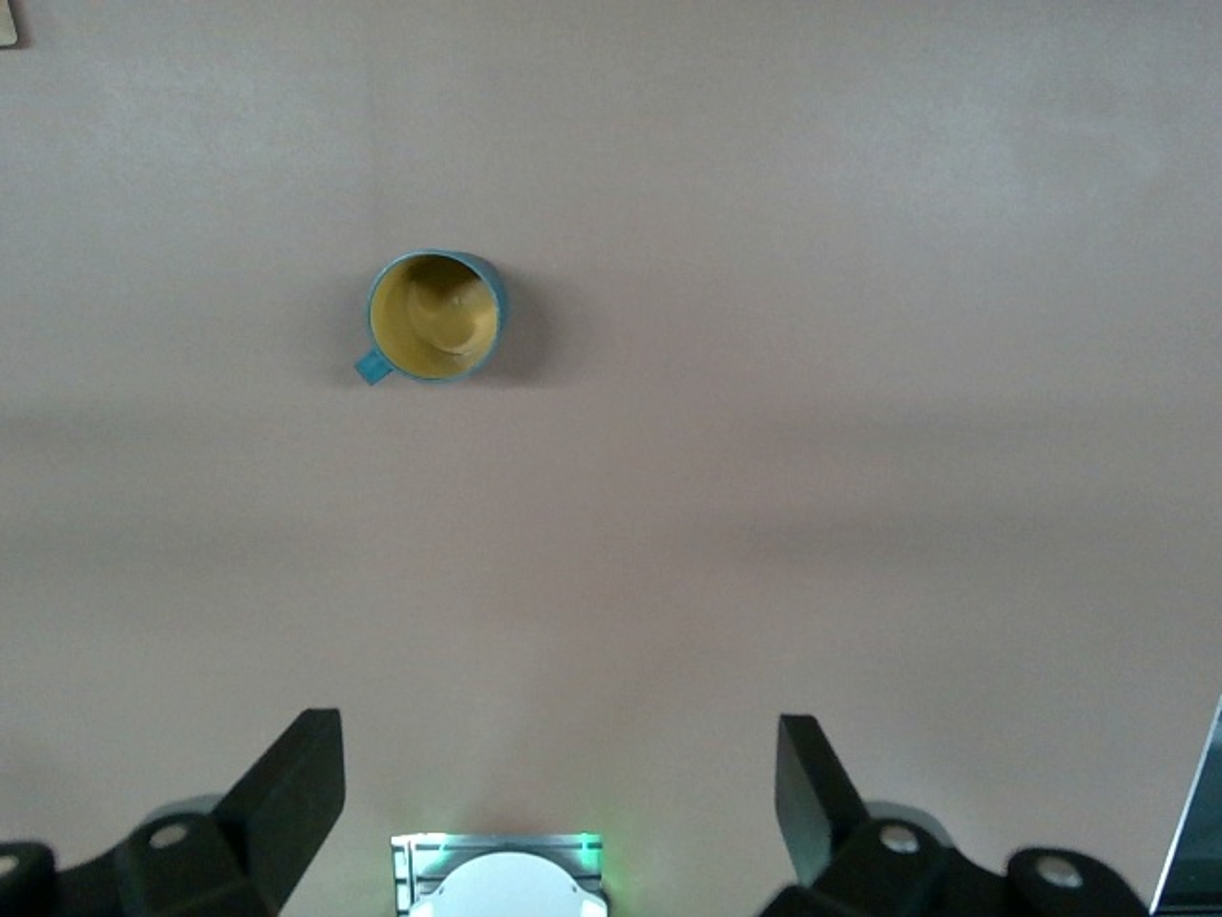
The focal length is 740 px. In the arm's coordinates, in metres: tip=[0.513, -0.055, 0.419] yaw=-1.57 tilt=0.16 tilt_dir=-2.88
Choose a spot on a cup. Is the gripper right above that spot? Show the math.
Cup: at (440, 304)
Spot straight below the gripper: (573, 394)
Error right in the image: about -0.096 m
Error up in the image: about 0.069 m
Image right, in the arm's axes = (cos(yaw), sin(yaw)) = (cos(-1.57), sin(-1.57)) = (0.001, -1.000)
Image up, in the arm's axes = (-sin(yaw), cos(yaw)) = (1.000, 0.001)
Move = error right * image right + error up * image up = -0.096 * (0.001, -1.000) + 0.069 * (1.000, 0.001) = (0.069, 0.096) m
Target = tip + move = (0.513, -0.055) + (0.069, 0.096) = (0.582, 0.041) m
Length of the move = sqrt(0.069^2 + 0.096^2) = 0.118 m
Lined up (within 0.02 m)? 0.118 >= 0.02, so no
